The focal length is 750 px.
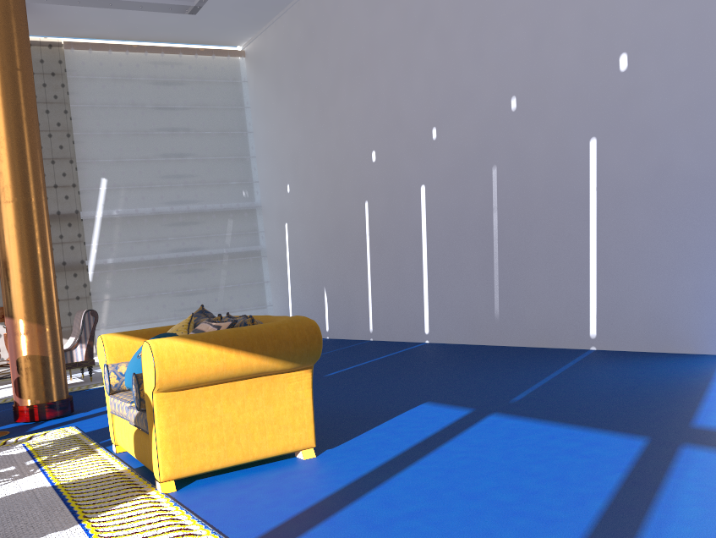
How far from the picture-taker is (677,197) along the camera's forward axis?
6.76 m

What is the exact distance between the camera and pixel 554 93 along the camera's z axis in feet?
26.0

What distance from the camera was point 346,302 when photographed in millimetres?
12330

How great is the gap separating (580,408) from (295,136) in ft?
30.8

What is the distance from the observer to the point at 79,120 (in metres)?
13.4

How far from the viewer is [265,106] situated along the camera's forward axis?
14364mm

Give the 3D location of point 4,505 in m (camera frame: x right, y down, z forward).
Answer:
(-1.95, 1.30, 4.13)

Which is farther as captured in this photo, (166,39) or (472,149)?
(166,39)

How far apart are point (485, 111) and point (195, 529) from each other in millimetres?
6726

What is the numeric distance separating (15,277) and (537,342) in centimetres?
552

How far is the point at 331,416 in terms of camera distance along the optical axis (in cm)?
572

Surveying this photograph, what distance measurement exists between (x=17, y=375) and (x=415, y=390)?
12.4 feet

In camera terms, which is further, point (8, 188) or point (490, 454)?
point (8, 188)

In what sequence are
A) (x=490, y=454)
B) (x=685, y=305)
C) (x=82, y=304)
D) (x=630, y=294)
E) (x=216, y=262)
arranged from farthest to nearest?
(x=216, y=262) → (x=82, y=304) → (x=630, y=294) → (x=685, y=305) → (x=490, y=454)

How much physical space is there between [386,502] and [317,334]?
1.18 m

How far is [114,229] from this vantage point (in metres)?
13.6

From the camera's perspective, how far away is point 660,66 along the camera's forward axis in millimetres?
6786

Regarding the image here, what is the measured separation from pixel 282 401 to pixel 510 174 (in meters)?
5.15

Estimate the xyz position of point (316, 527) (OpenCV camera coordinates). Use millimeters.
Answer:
(-177, 1106, 3210)

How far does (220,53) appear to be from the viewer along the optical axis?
14728mm

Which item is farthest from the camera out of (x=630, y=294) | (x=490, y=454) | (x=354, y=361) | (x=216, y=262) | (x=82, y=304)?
(x=216, y=262)

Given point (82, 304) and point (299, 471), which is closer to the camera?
point (299, 471)

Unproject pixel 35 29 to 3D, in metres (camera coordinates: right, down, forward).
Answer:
(-5.53, -4.11, 12.82)
